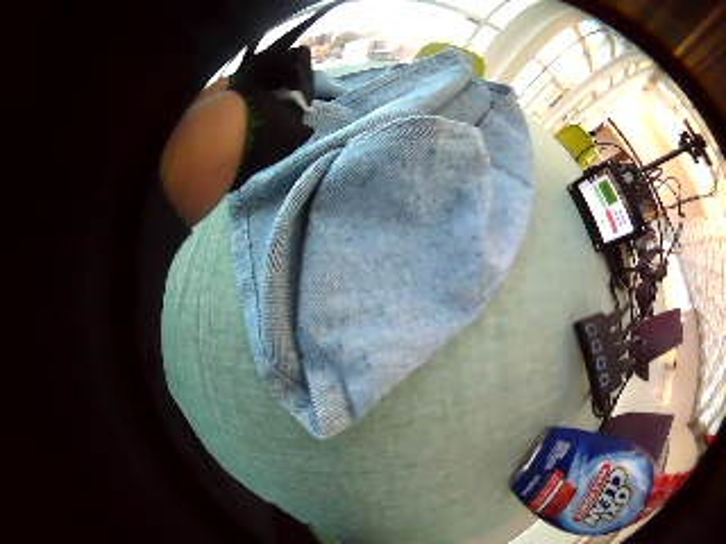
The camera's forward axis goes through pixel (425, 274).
The 3D distance between the point at column 277, row 316 and the point at column 364, row 318 comes to 4.9 centimeters.
Measured in 3D, the distance from the point at column 327, row 282 to the point at column 586, row 304 is 26.7 centimeters.
In this image, the depth of the point at column 364, row 318 is roughly 9.2 centimeters.
Going straight from the point at column 352, row 400 to the point at column 586, row 293 covers 26.6 centimeters.
